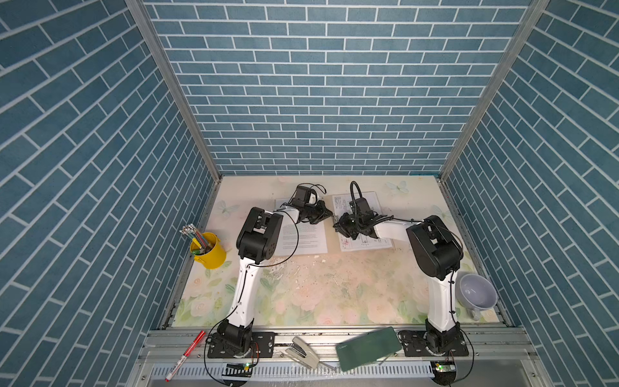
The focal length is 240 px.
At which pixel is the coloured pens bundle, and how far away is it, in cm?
(189, 230), 82.7 cm
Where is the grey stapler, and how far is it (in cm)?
(299, 351), 72.2 cm
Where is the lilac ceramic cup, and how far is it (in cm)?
(474, 293), 85.7 cm
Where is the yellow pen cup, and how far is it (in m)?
(212, 254), 0.842 m
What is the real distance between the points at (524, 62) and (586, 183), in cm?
45.7
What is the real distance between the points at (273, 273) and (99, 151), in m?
0.637
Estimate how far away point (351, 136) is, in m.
1.094
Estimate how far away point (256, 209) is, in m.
0.666
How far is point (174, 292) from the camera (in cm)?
90.5
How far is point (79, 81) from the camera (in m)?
0.555
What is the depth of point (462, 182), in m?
1.123
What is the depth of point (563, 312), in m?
0.657
